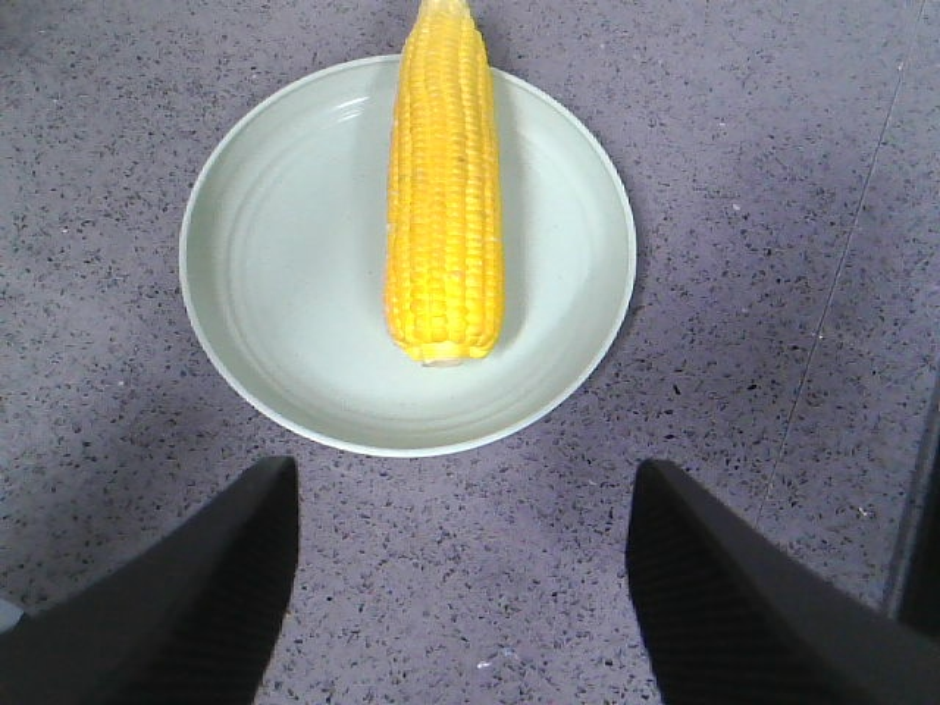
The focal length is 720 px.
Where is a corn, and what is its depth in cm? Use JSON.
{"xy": [445, 219], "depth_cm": 27.9}
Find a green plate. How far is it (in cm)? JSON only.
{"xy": [282, 241], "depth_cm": 32.6}
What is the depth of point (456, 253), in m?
0.27
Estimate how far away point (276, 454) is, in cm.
29.2
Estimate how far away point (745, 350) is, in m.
0.32
